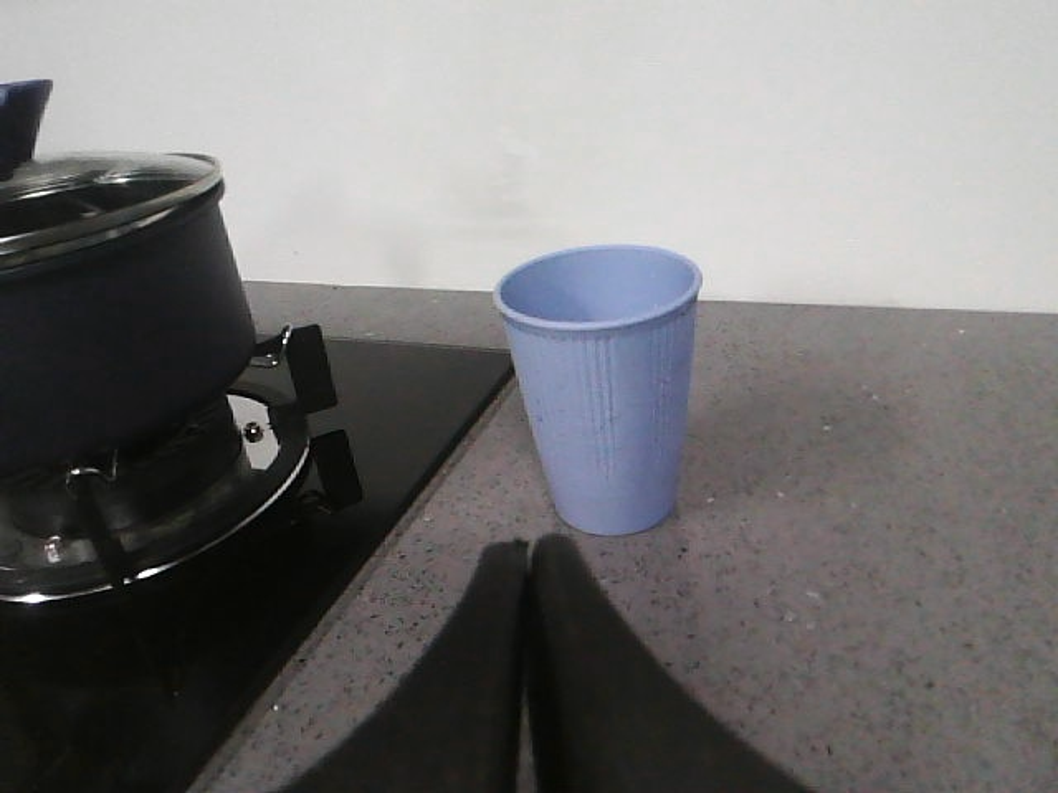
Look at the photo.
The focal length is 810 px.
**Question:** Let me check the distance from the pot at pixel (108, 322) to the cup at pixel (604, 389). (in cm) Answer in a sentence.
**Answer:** A string stretched from the pot to the cup would measure 19.1 centimetres.

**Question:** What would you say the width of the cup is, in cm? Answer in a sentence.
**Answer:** To grasp the cup, the gripper must open about 6.5 centimetres.

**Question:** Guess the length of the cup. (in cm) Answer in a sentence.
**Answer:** A ruler laid along the cup would read about 12.3 centimetres.

